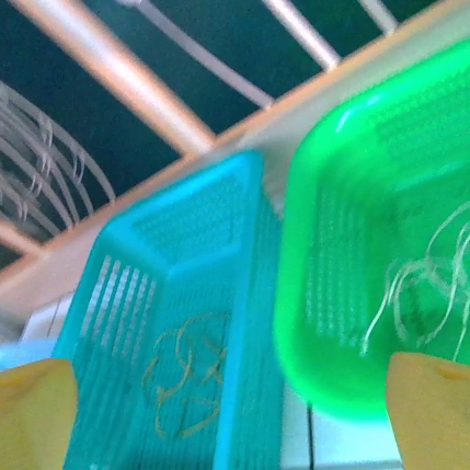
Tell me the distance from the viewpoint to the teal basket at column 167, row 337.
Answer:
Roughly 509 millimeters.
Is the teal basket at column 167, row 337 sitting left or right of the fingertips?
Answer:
My answer: left.
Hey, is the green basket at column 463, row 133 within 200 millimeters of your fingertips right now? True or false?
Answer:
false
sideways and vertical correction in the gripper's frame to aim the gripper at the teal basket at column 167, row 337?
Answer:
You'd move 64 millimeters left and 280 millimeters down.
